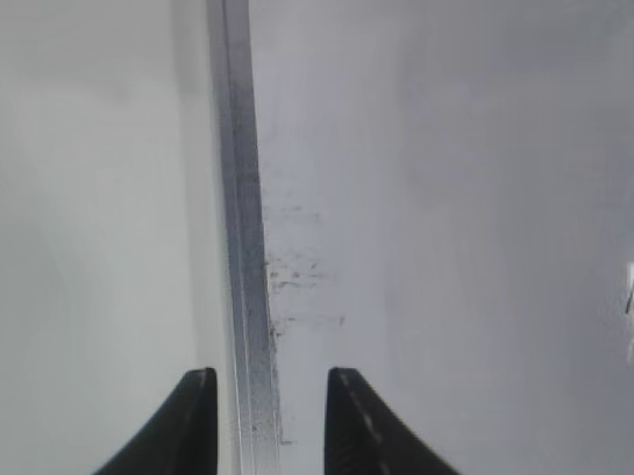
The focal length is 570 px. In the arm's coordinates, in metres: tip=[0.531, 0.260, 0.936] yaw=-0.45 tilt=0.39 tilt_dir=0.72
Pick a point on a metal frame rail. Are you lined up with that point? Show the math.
Metal frame rail: at (244, 292)
Going straight down, the gripper lands at: (221, 333)
Gap right in the picture ≈ 0.010 m
Gap up in the picture ≈ 0.019 m
Picture right, in the arm's axes = (cos(yaw), sin(yaw)) = (cos(-0.45), sin(-0.45)) = (0.900, -0.435)
Picture up, in the arm's axes = (-sin(yaw), cos(yaw)) = (0.435, 0.900)
Move = gap right × picture right + gap up × picture up = 0.010 × (0.900, -0.435) + 0.019 × (0.435, 0.900) = (0.017, 0.013) m
New position = tip + move = (0.531, 0.260) + (0.017, 0.013) = (0.548, 0.273) m
Length of the move = √(0.017² + 0.013²) = 0.021 m
Lined up (within 0.02 m)? 0.021 ≥ 0.02, so no
